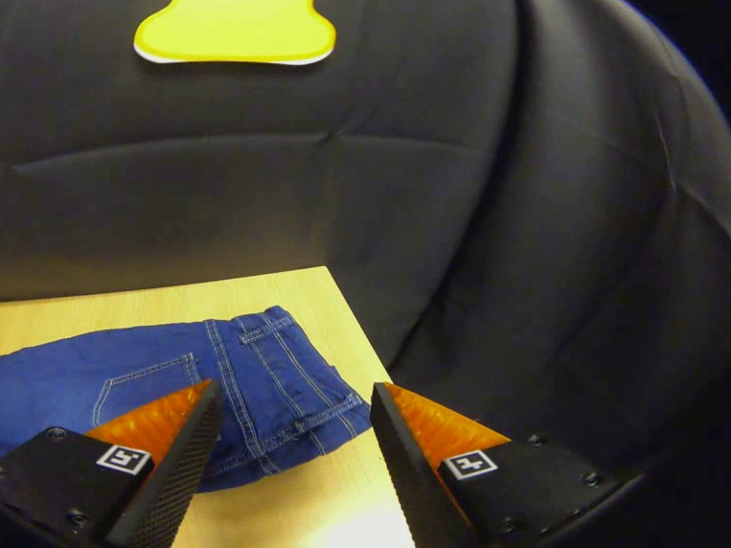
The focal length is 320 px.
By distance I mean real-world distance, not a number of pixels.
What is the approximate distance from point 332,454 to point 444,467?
0.173 meters

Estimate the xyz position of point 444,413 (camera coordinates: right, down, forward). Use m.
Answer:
(0.035, 0.064, 0.113)

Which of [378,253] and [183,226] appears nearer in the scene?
[183,226]

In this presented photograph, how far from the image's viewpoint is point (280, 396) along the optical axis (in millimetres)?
217

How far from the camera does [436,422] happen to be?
0.105m

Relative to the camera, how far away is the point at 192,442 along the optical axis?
79 mm

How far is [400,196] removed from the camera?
0.410m

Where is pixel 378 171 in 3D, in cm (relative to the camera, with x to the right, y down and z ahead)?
(2.0, -14.0, 35.6)

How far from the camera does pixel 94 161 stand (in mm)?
170

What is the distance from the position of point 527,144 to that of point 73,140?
615 millimetres

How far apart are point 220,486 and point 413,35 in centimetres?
47.6

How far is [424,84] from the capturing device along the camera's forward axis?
28.6 cm

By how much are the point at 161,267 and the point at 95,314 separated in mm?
110

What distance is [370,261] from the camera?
1.571 feet

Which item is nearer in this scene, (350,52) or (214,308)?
(350,52)

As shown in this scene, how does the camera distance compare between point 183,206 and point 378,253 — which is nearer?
point 183,206

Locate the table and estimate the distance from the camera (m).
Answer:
[294,298], 0.358 m

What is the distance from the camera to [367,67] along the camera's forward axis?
23.9cm
